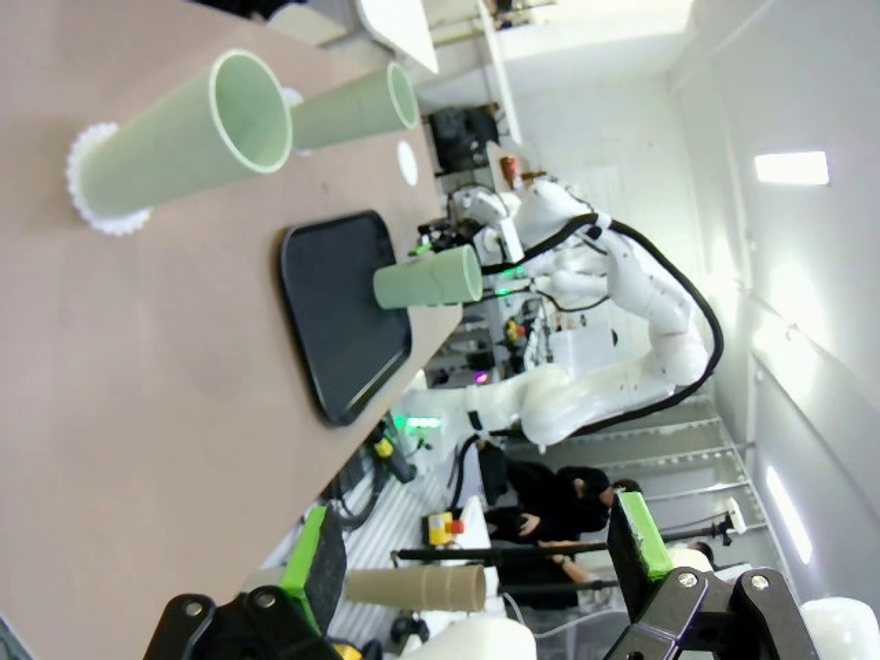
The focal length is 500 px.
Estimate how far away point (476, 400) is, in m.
1.152
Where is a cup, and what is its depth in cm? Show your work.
Location: (447, 278)
Endpoints: (376, 297), (480, 271)
Size in the image = sqrt((480 - 376)^2 + (297 - 271)^2) = 107 px
Actual size: about 17.2 cm
Depth = focal length * actual size / size in the image = 500 * 17.2 / 107 = 80.4 cm
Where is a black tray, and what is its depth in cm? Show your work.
Location: (352, 343)
Endpoints: (327, 221), (368, 402)
Size in the image = sqrt((368 - 327)^2 + (402 - 221)^2) = 186 px
Actual size: about 26.4 cm
Depth = focal length * actual size / size in the image = 500 * 26.4 / 186 = 71.0 cm
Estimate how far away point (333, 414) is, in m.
0.627
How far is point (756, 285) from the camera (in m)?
3.574
